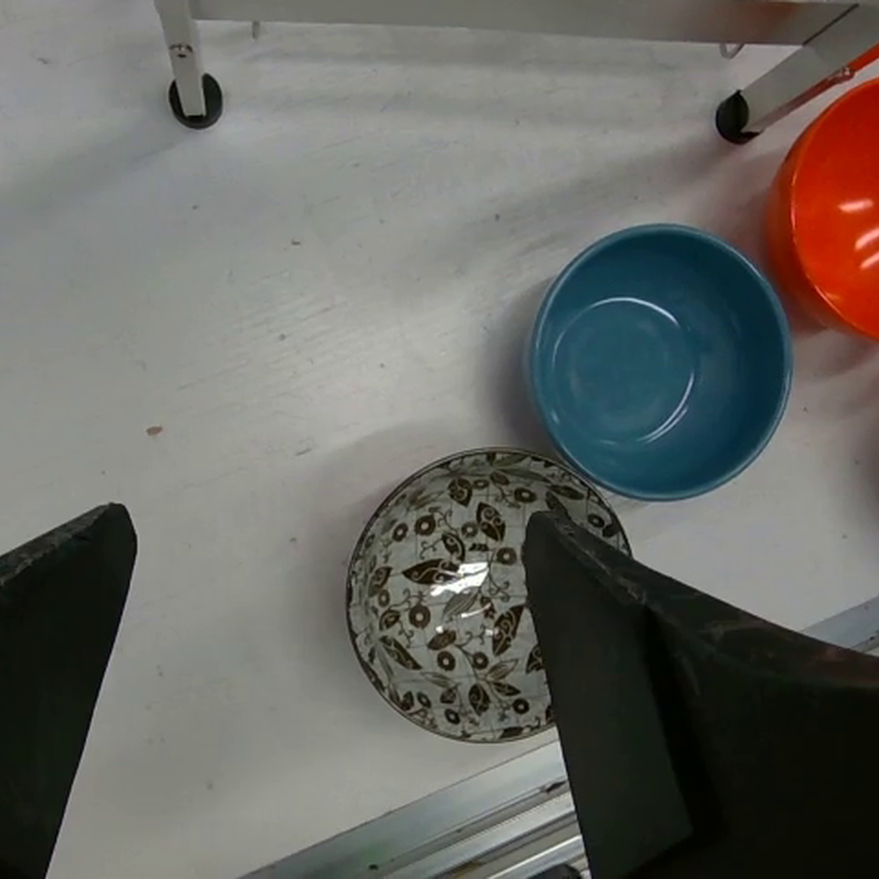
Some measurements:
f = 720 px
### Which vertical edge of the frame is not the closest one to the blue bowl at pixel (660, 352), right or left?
left

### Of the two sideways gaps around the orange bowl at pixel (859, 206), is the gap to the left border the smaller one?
no

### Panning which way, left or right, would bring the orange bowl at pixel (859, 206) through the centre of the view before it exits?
right

